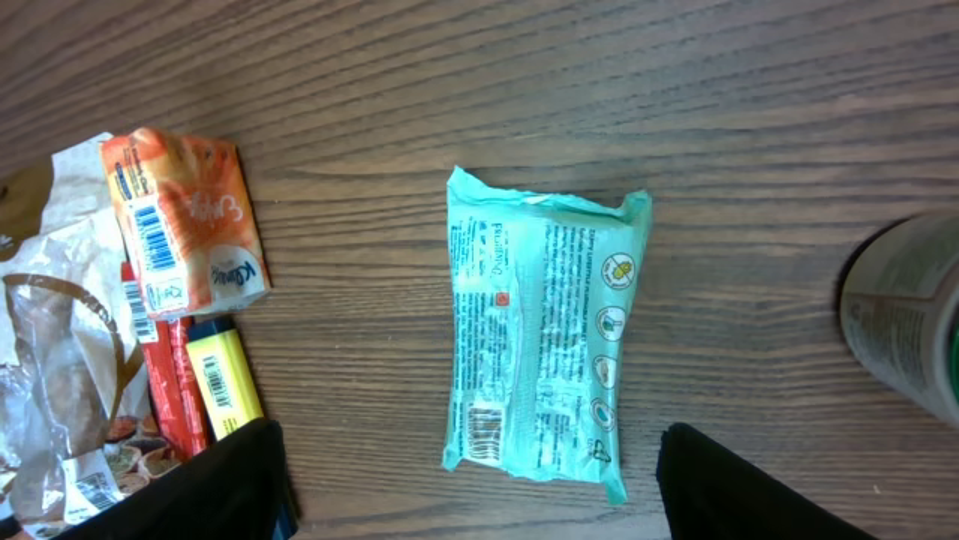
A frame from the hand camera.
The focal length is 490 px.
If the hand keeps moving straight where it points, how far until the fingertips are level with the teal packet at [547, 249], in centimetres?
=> 9.5 centimetres
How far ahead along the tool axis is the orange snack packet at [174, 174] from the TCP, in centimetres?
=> 11.9 centimetres
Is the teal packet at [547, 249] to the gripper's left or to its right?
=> right
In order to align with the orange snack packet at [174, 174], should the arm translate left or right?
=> left
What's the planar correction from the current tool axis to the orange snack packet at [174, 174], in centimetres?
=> 12.2 centimetres to the left / 2.5 centimetres up
